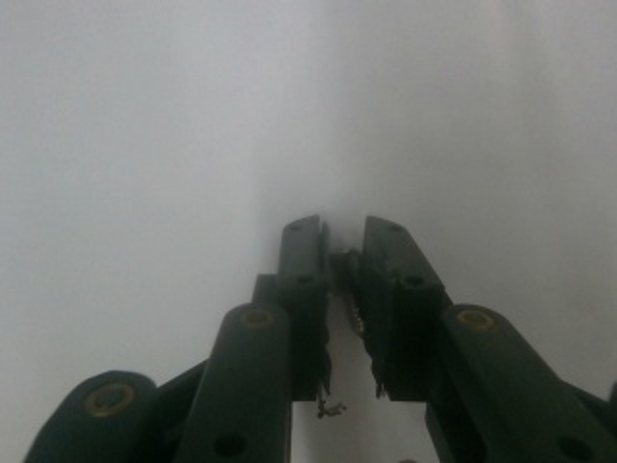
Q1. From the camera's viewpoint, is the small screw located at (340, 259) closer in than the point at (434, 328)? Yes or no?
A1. no

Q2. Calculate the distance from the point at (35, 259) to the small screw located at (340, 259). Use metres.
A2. 0.084

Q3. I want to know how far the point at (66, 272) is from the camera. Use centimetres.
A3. 11.3

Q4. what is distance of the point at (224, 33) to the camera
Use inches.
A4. 4.5

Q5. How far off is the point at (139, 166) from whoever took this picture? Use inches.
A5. 4.5

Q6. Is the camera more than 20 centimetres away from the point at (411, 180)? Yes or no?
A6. no

